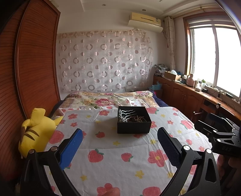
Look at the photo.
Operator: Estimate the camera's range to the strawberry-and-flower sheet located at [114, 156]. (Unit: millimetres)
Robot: ~246 mm
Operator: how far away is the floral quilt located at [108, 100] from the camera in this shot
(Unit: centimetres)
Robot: ~128.6 cm
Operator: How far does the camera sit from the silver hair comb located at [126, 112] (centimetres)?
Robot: ~42.5 cm
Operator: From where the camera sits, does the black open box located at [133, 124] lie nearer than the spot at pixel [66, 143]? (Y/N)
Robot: N
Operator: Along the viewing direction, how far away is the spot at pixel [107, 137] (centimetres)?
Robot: ~32.1 cm
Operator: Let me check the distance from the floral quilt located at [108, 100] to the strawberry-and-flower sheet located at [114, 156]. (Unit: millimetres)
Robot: ~1068 mm
